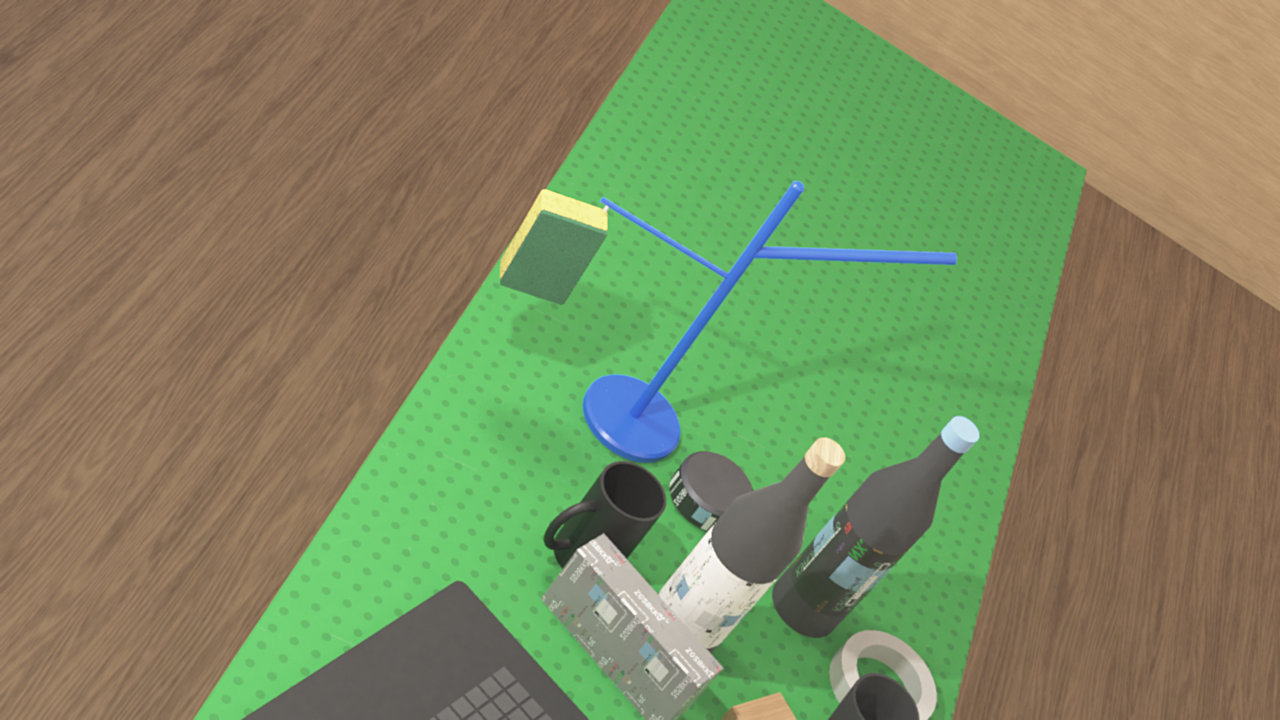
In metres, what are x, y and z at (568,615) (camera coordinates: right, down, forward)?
(-0.067, 0.239, 1.806)

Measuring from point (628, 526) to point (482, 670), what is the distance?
0.636 feet

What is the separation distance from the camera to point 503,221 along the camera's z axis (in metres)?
3.593

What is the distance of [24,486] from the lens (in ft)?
9.002

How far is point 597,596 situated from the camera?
177.3cm

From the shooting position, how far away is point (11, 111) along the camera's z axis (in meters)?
3.205

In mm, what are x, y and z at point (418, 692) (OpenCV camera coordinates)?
(-192, 289, 1676)

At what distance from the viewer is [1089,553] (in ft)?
12.290

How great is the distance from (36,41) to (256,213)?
19.29 inches

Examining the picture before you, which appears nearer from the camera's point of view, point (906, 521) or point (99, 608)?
point (906, 521)

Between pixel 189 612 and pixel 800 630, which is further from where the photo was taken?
pixel 189 612

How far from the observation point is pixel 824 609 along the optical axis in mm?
1919

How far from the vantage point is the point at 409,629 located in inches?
67.55

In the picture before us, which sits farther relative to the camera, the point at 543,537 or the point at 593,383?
the point at 593,383

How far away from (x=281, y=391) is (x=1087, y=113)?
2.300 m

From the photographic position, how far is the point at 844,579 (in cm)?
188.6

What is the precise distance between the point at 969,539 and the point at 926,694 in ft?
0.899
